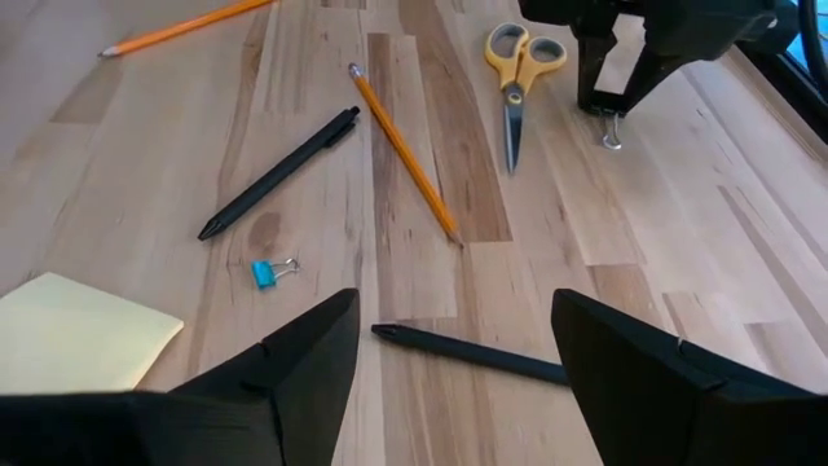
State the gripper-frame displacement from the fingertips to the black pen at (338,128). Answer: 2.8 inches to the left, 0.8 inches up and 8.3 inches forward to reach the black pen at (338,128).
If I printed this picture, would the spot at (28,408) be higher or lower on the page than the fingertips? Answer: In the picture, the spot at (28,408) appears lower than the fingertips.
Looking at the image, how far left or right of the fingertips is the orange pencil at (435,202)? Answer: My estimate is 0.1 inches to the left.
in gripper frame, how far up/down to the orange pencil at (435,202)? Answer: The up/down move of the end effector in its own frame that lines it up with the orange pencil at (435,202) is 0.8 inches down.
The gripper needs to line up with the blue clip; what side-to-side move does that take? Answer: Should be 3.9 inches to the left.
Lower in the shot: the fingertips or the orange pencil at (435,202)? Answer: The fingertips are lower in the shot.
